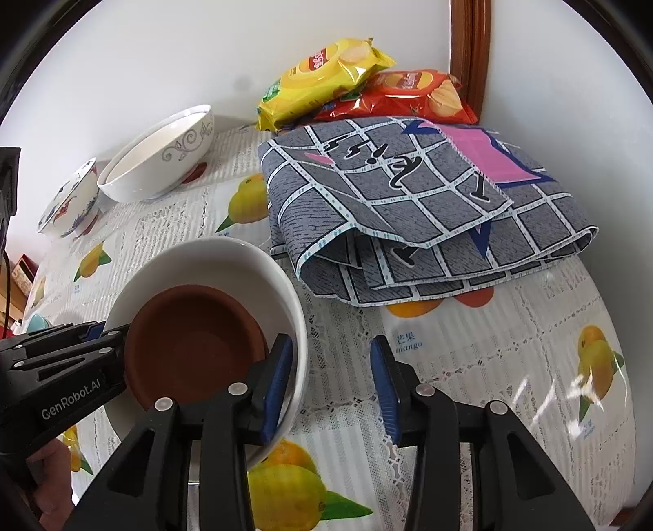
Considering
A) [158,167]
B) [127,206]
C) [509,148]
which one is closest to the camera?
[509,148]

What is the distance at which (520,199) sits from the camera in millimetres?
154

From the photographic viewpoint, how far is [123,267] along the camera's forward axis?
8.11 inches

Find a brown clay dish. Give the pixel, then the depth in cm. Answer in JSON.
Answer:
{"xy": [191, 339], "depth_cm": 11.3}

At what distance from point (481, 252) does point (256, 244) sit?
0.559ft

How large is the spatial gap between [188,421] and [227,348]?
0.054 m

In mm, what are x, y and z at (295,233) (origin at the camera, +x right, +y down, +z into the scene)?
(-17, -21, 115)

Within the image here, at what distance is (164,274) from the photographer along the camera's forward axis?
0.405 ft

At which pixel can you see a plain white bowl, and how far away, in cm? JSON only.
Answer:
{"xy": [244, 261], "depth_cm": 12.3}

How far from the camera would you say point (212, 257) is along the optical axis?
4.98 inches

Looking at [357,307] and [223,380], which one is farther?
[357,307]

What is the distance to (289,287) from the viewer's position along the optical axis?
10.3cm

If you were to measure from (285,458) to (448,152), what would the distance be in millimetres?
255

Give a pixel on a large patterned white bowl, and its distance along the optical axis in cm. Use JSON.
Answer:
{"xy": [159, 163], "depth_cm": 20.9}

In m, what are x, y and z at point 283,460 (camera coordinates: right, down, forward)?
(-0.027, 0.103, 0.113)

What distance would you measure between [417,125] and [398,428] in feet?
0.758

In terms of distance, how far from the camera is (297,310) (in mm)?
98

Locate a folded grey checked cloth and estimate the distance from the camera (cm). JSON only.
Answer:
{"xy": [416, 208], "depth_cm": 15.9}

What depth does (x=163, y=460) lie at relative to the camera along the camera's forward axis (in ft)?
0.135

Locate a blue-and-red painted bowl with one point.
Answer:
(69, 204)

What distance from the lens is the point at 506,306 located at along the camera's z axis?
14.5cm

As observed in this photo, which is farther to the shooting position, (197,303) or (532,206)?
(532,206)
